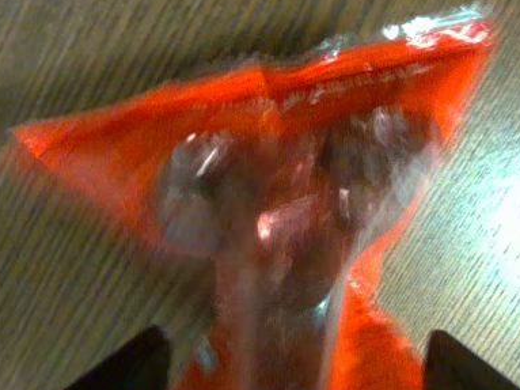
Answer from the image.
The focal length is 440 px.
Give me the fingertip distance to the red packet near (x=311, y=219). [cm]
=> 4.9 centimeters
